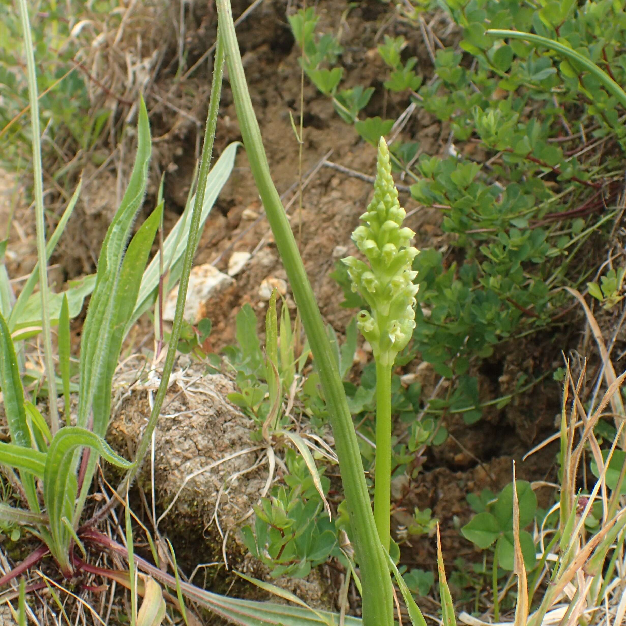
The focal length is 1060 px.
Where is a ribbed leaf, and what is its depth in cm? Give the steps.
Pixel: (110, 276)
Edge pixels: (78, 422), (141, 99)
Size in pixels = sqrt((141 - 78)^2 + (422 - 99)^2) = 329 px
True size: about 7.5 cm
Distance = focal length * true size / size in pixels = 1060 * 7.5 / 329 = 24.2 cm
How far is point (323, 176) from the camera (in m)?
0.350
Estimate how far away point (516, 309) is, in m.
0.256
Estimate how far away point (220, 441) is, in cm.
24.6
